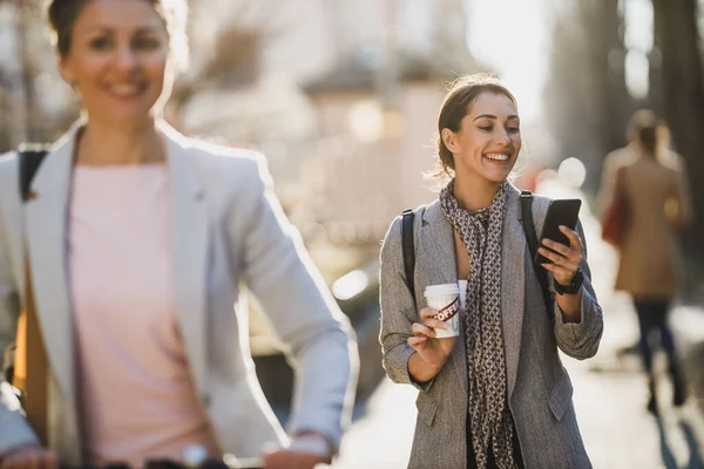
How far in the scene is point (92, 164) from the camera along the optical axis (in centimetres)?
287

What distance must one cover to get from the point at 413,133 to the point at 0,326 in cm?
2339

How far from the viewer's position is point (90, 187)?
283 centimetres

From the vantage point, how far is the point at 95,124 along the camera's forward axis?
2865mm

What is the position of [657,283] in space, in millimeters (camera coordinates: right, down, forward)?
(2326, 371, 9375)

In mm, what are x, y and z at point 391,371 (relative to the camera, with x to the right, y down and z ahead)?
(113, 393, 3541)

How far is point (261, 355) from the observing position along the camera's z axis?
966 centimetres

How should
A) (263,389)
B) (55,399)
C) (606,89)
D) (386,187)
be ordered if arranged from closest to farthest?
(55,399)
(263,389)
(386,187)
(606,89)

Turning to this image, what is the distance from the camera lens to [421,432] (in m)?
3.60

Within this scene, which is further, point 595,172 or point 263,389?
point 595,172

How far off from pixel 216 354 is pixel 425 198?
2188 cm

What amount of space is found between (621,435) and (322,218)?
17.2 meters

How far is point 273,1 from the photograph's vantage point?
20.3 metres

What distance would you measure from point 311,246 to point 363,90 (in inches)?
273

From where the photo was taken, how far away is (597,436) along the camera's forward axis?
8.77 m

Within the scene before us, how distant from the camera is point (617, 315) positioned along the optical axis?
16.7 meters

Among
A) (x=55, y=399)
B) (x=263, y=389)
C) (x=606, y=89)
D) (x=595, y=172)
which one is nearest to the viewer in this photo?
(x=55, y=399)

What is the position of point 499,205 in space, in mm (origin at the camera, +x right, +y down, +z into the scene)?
(421, -82, 3523)

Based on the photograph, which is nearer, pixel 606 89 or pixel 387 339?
pixel 387 339

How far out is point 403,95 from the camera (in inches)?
1066

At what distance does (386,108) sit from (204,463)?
21379mm

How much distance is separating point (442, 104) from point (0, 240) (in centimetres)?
145
